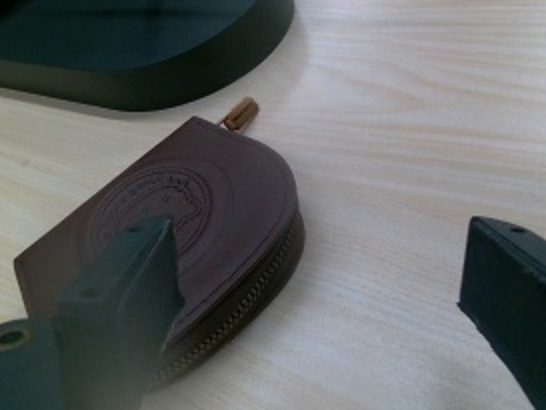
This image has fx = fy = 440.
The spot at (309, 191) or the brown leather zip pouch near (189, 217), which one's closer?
The brown leather zip pouch near (189, 217).

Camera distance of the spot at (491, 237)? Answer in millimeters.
85mm.

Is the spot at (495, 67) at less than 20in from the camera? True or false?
True.

